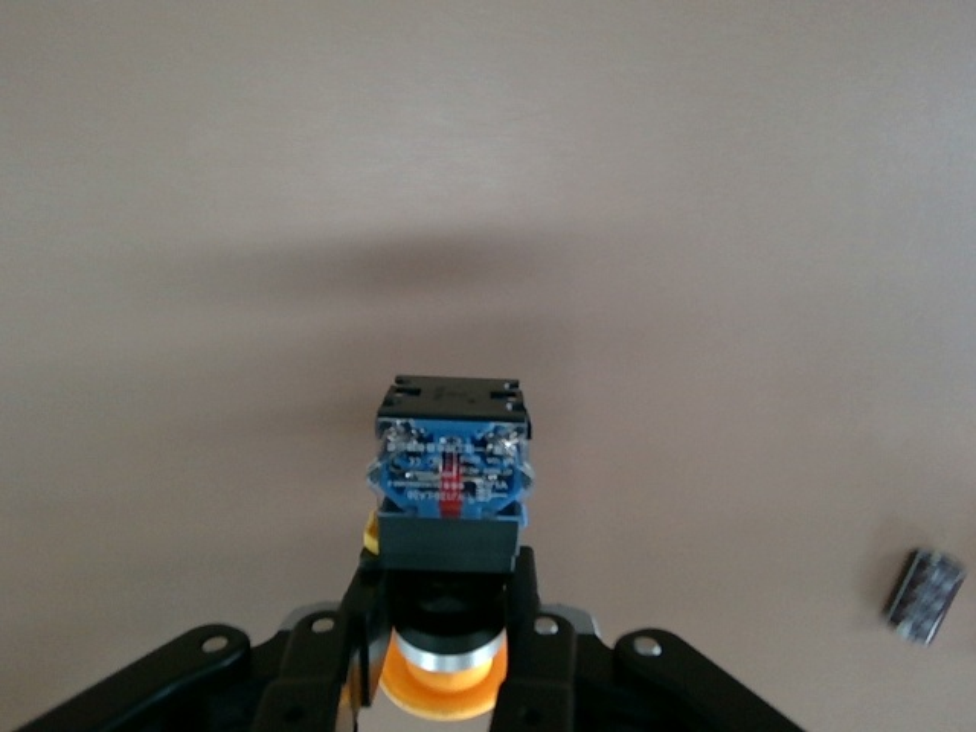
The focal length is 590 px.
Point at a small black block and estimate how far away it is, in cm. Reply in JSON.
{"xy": [926, 592], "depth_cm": 41.3}
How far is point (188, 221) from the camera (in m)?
0.316
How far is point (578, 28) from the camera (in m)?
0.311
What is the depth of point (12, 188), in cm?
30.3
